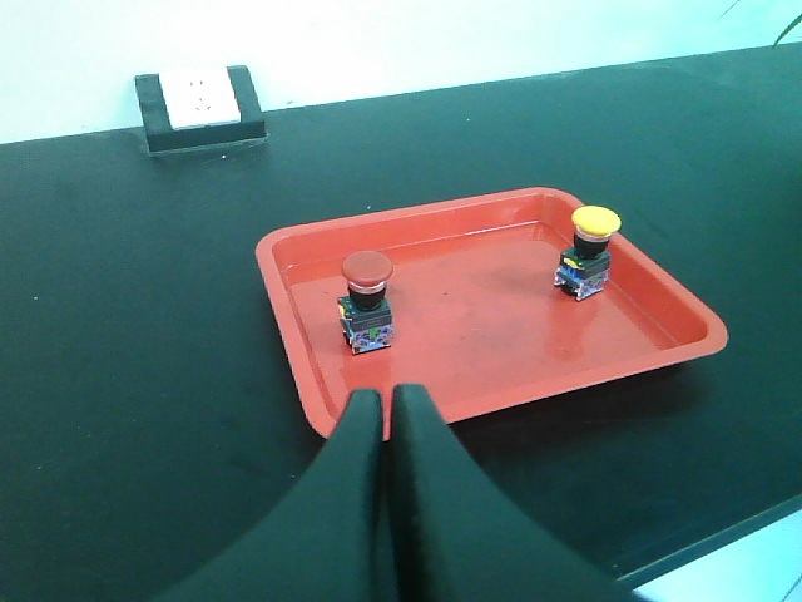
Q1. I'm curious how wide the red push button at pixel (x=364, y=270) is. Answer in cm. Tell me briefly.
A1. The estimated width of the red push button at pixel (x=364, y=270) is 3.7 cm.

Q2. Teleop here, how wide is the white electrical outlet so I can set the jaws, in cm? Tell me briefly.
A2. The white electrical outlet is approximately 8.6 cm in width.

